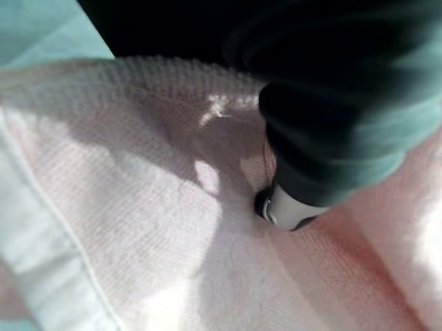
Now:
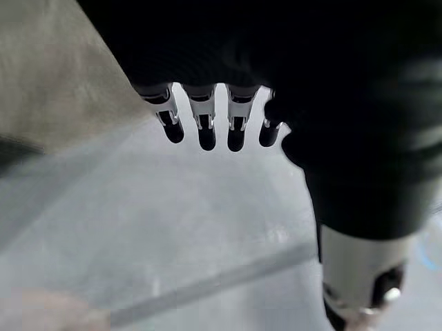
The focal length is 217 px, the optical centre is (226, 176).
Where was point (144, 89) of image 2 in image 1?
on the gripper
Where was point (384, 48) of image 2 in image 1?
on the gripper
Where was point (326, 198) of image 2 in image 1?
on the gripper
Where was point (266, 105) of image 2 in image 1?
on the gripper
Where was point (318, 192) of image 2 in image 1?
on the gripper
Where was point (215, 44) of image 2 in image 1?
on the gripper
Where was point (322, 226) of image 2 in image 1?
on the gripper
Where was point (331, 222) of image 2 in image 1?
on the gripper
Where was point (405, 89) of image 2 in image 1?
on the gripper
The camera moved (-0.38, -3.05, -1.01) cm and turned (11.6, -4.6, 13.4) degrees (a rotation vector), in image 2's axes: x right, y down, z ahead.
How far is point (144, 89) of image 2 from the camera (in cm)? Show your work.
In image 1: it moves with the camera, so can't triangulate
Depth: about 10.9 cm
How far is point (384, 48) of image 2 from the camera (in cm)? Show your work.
In image 1: it moves with the camera, so can't triangulate
Depth: about 4.5 cm
